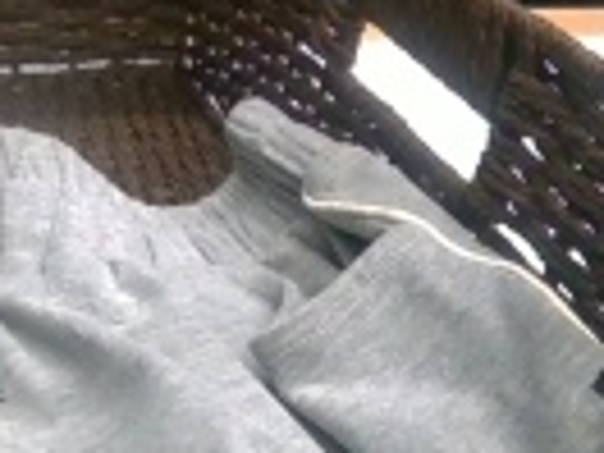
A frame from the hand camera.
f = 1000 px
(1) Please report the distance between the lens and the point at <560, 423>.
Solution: 22.2 centimetres
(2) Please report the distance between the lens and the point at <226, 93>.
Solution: 42.5 centimetres
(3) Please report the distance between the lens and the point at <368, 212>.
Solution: 27.8 centimetres
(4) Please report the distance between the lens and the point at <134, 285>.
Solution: 27.2 centimetres
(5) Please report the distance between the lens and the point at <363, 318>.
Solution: 24.7 centimetres
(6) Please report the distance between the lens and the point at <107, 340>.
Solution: 23.3 centimetres
